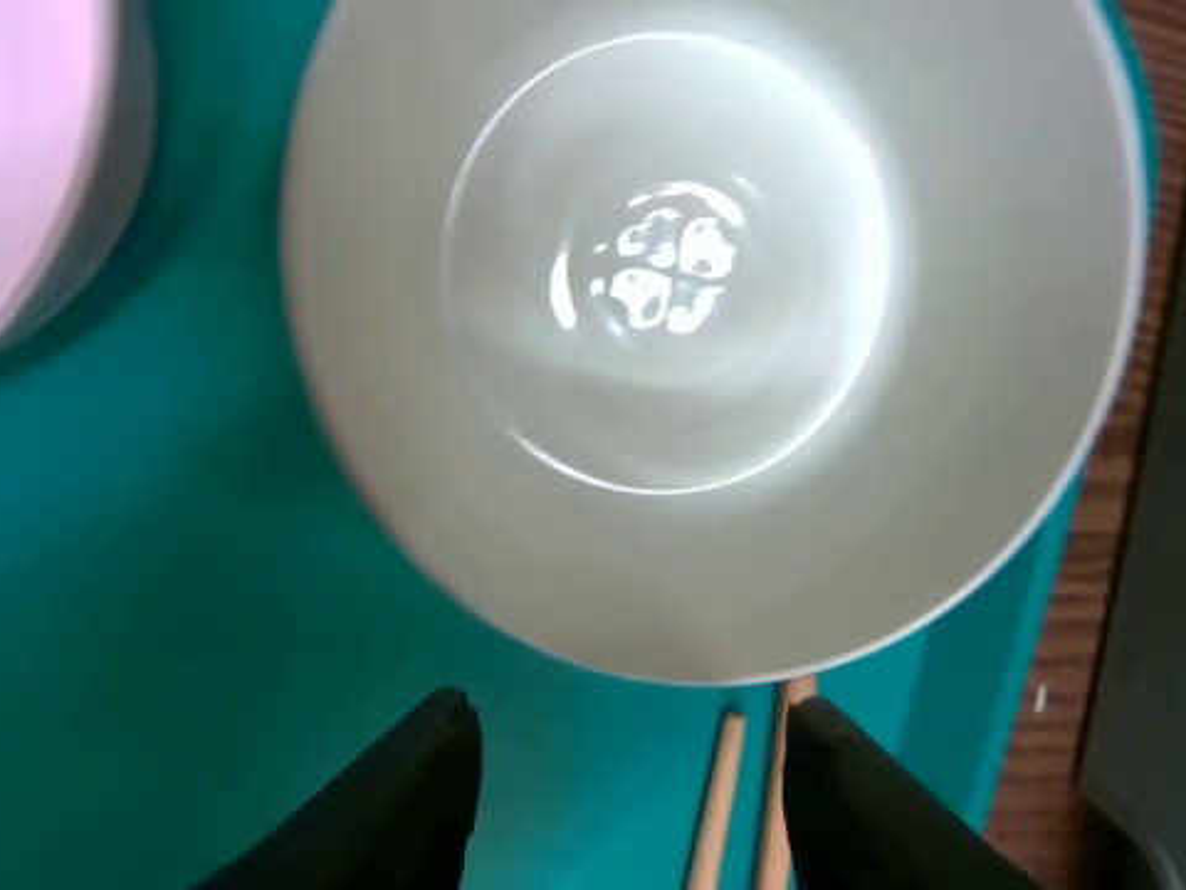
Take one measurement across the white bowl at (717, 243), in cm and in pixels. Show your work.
Physical size ≈ 11.2 cm
Opposite edges: (300, 341), (1127, 341)
Apparent size = 1127 - 300 = 827 px
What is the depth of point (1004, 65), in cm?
11.6
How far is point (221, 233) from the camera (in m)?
0.14
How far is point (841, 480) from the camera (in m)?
0.14
